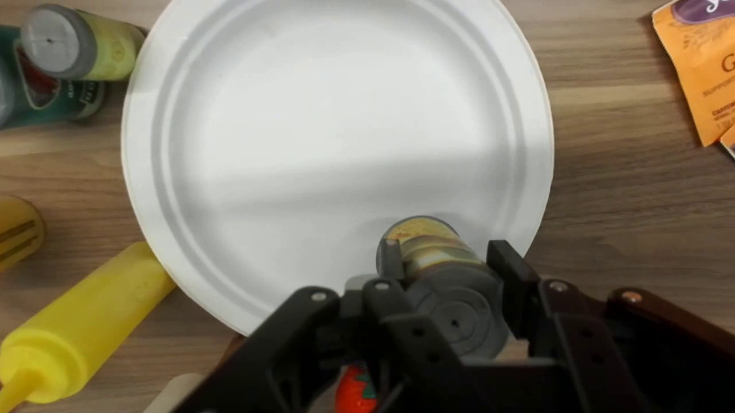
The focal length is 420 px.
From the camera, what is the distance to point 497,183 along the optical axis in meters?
0.223

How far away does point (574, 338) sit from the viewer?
0.311 feet

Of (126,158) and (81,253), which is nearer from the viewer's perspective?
(126,158)

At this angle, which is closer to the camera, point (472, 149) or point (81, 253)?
point (472, 149)

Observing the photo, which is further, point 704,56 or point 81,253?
point 81,253

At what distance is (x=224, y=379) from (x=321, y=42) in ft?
0.563

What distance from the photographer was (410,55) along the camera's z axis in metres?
0.212

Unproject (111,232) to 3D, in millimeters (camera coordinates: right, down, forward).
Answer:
(-152, 14, 248)

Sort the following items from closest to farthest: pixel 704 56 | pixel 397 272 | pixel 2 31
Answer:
1. pixel 397 272
2. pixel 2 31
3. pixel 704 56

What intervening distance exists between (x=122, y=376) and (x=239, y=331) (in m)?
0.102

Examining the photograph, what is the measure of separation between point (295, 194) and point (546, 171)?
13.3 centimetres

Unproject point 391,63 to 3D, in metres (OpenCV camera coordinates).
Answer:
(0.011, -0.074, 0.213)

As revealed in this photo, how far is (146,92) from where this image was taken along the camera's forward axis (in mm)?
206

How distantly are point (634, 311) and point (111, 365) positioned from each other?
299mm

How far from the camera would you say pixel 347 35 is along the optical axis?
21.0 cm

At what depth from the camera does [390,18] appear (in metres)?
0.204

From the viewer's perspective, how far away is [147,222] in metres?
0.225

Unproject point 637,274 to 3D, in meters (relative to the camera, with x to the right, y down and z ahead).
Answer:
(0.156, 0.038, 0.246)

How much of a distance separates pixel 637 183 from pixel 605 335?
16.8 cm

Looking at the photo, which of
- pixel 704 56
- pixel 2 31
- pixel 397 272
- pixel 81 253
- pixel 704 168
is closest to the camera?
pixel 397 272

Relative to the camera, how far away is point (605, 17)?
0.207m

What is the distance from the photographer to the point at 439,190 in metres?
0.232

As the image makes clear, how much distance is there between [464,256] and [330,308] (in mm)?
57
